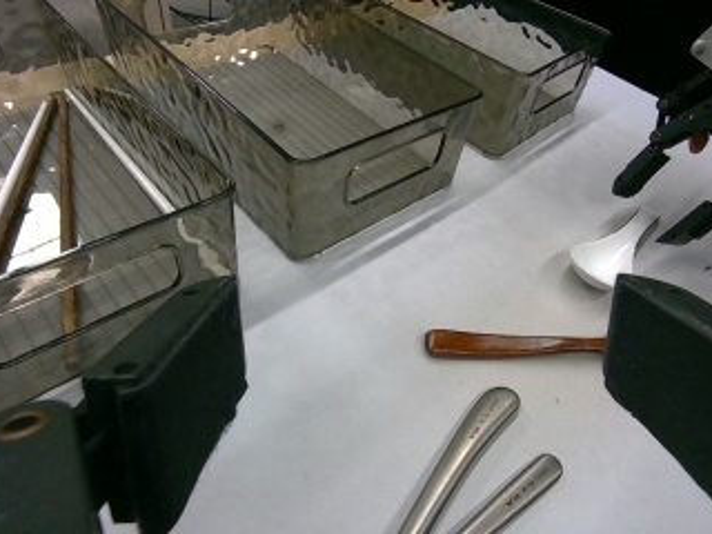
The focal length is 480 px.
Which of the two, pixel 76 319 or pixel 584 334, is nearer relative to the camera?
pixel 76 319

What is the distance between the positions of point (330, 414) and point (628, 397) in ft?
0.560

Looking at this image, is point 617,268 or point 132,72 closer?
point 617,268

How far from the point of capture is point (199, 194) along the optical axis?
26.8 cm

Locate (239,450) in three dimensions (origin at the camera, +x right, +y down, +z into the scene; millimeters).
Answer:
(-53, 84, 223)

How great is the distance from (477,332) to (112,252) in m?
0.187

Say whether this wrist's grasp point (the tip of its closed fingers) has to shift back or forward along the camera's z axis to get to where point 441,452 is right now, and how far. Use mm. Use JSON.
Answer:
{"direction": "forward", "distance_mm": 118}

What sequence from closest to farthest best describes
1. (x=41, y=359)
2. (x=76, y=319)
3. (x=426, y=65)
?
1. (x=41, y=359)
2. (x=76, y=319)
3. (x=426, y=65)

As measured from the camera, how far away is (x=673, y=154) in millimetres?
437

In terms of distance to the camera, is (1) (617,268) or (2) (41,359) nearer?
(2) (41,359)

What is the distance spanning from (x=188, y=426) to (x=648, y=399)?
78 millimetres

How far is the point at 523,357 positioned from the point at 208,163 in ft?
0.648

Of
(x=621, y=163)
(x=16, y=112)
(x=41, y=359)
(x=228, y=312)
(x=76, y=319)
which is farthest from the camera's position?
(x=621, y=163)

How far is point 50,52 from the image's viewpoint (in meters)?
0.371

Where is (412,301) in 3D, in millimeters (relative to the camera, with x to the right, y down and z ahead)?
(35, 21, 291)

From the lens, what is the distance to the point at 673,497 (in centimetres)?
22.5

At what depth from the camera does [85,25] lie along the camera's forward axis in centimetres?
37.9

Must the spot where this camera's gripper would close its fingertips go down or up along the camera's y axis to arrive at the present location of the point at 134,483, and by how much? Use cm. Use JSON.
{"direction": "down", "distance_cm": 2.2}

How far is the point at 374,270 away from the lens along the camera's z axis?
30.4cm

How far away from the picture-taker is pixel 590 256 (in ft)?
1.026

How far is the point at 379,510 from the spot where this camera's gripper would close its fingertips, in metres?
0.140

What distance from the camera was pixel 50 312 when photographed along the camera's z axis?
0.258 meters

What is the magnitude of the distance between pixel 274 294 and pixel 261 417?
0.244 feet

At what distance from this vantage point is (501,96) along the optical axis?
36.4 cm

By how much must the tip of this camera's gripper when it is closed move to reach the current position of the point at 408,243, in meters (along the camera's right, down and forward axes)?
(0.019, -0.023, 0.211)

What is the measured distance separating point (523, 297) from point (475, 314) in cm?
3.8

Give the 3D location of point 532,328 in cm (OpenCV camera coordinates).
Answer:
(10.7, 3.7, 28.6)
